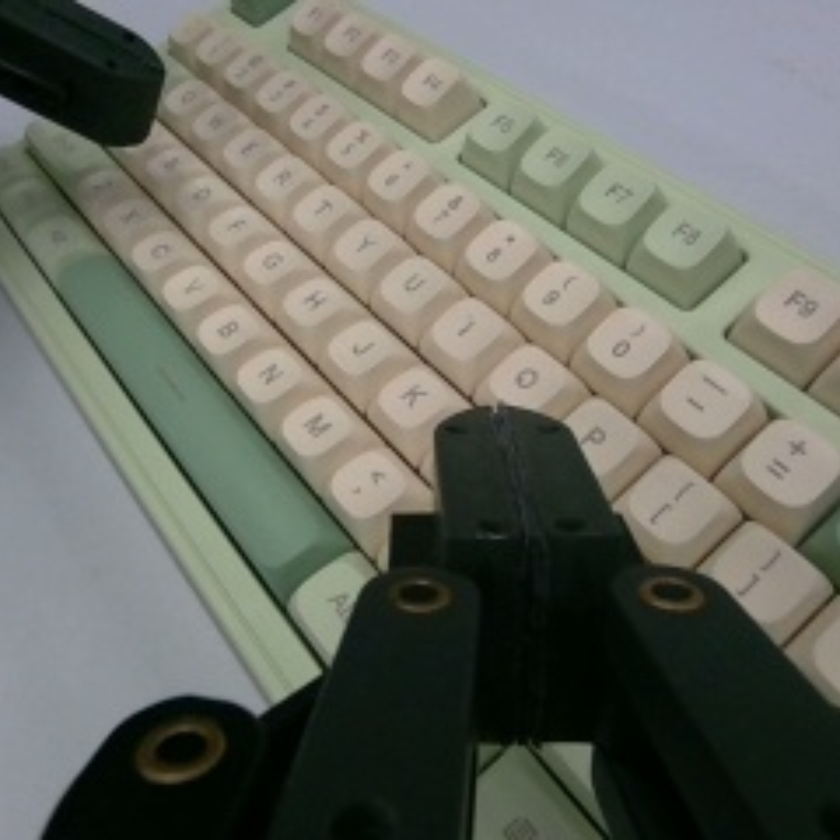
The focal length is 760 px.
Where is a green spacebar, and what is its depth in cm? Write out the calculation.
Location: (285, 530)
Edges: (162, 444), (229, 393)
Span in the image = √((229 − 162)² + (444 − 393)²) = 84 px
Actual span ≈ 1.8 cm
Depth = focal length × actual span / span in the image = 760 × 1.8 / 84 = 16.3 cm
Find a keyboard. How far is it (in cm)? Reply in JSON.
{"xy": [376, 253], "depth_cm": 18.2}
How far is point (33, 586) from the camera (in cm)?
18.5
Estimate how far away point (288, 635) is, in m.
0.143
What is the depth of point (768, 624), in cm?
12.2
